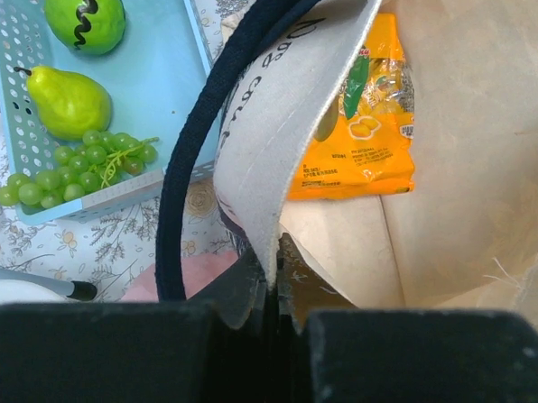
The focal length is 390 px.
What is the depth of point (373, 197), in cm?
37.4
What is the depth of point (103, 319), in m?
0.033
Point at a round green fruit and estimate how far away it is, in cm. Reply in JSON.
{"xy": [84, 11], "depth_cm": 39.5}
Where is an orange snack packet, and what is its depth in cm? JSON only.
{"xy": [357, 161], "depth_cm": 33.4}
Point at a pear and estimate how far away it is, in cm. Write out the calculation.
Position in the image: (70, 98)
Endpoints: (37, 110), (94, 81)
Size in the image = √((94 - 37)² + (110 - 81)²) = 64 px
True size ≈ 6.2 cm
Depth = focal length · true size / size in the image = 390 · 6.2 / 64 = 37.8 cm
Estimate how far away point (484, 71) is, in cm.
32.1
